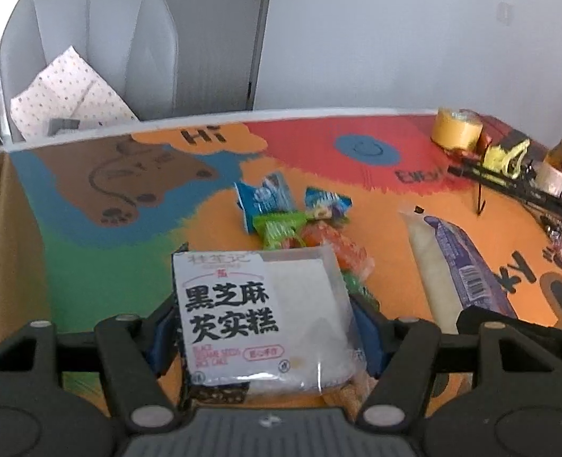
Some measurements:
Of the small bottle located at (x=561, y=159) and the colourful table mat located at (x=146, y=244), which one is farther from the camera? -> the small bottle
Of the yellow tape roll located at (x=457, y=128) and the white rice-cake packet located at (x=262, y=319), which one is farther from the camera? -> the yellow tape roll
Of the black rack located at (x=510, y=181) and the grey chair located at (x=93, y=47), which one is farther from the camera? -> the grey chair
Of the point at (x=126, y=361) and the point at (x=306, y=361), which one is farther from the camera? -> the point at (x=306, y=361)
